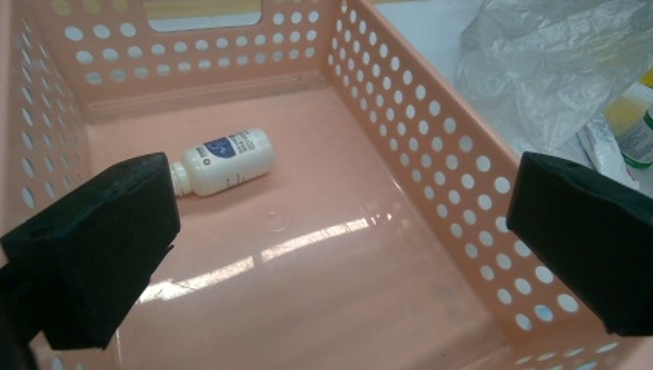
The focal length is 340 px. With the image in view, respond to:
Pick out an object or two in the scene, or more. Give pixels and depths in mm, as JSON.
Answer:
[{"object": "small white bottle", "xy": [227, 162], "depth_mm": 199}]

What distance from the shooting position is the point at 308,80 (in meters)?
0.300

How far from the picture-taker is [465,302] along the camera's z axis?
20.3cm

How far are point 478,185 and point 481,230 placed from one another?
2.6cm

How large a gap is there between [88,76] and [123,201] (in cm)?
21.9

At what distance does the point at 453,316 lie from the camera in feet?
0.644

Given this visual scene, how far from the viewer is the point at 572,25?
0.831ft

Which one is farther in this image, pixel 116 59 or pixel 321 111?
pixel 321 111

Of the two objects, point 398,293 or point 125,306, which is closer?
point 125,306

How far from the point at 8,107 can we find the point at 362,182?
19.1 cm

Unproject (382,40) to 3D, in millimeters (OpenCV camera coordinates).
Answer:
(38, -98, 227)

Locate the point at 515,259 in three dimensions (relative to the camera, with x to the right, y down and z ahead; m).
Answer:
(0.099, 0.039, 0.175)

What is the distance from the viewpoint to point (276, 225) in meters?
0.212

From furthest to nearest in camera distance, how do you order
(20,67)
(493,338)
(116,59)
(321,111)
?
1. (321,111)
2. (116,59)
3. (493,338)
4. (20,67)

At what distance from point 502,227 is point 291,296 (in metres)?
0.121

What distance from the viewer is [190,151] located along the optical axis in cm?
19.7

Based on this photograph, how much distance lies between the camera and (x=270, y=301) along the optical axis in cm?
18.4

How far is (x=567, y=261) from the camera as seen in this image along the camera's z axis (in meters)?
0.070
